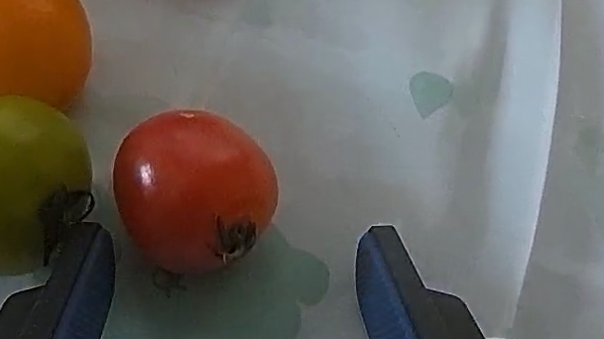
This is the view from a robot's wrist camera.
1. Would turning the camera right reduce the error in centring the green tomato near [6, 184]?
No.
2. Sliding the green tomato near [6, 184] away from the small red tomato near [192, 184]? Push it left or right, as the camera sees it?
Left.
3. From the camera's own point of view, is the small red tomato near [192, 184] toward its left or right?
Left.
